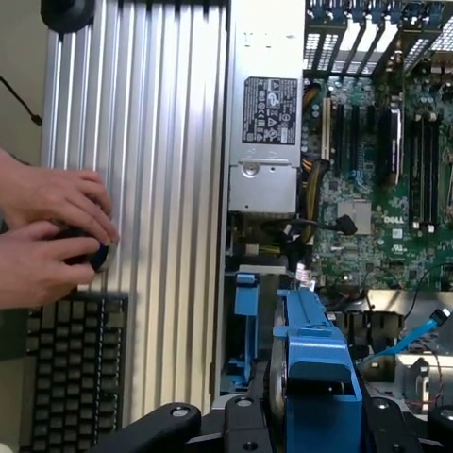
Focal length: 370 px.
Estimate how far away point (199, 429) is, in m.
0.094
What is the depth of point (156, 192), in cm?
52.0
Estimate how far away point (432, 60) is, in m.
0.489
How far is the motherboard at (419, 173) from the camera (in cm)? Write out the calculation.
Actual size ≈ 28.8 cm
Edge pixels: (419, 77), (419, 289)
Apparent size = 289 − 77 = 212 px
Distance from the camera = focal length × actual size ÷ apparent size = 370 × 28.8 ÷ 212 = 50.3 cm
